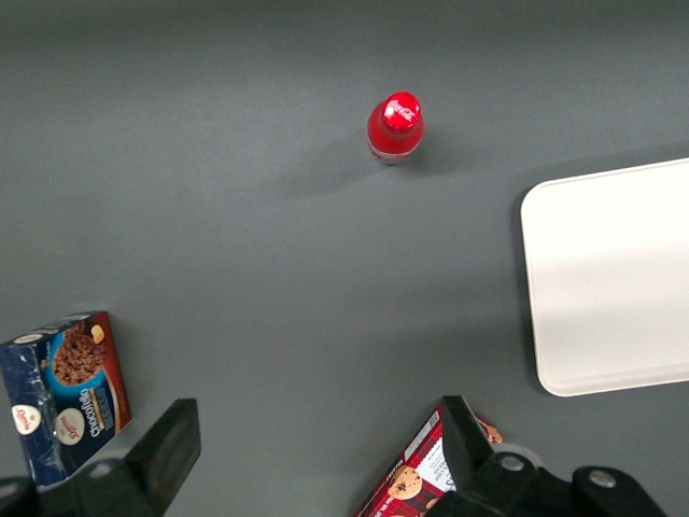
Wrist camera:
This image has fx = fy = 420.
How far does the tray at column 608, row 274 lie from the point of view of this shot, in centimetres? Return JSON.
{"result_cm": 50.7}
Checking: how far is the spot at column 546, row 358 from my camera right now, in centimetres? Return JSON.
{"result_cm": 52.5}
In this picture, how far from the camera is the cookie box at column 61, row 393, in centimetres? Return JSON.
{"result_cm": 45.7}
Can the camera see the red box right now? Return JSON.
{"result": true}
Depth estimate for the bottle at column 396, row 127, please. [centimetres] Return JSON.
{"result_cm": 33.4}
What depth would a depth sensor at the camera report for the spot at column 71, row 339, in centimetres? Return JSON.
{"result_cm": 47.5}
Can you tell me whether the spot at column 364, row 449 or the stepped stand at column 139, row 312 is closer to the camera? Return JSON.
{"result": null}
